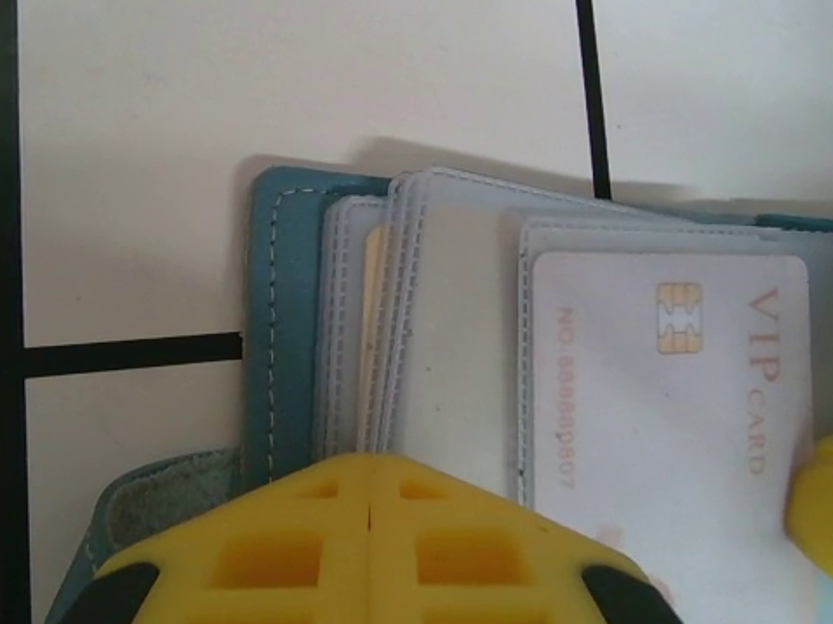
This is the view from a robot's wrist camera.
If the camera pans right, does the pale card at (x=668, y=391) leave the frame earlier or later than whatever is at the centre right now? later
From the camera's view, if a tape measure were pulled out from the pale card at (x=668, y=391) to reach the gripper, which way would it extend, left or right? left
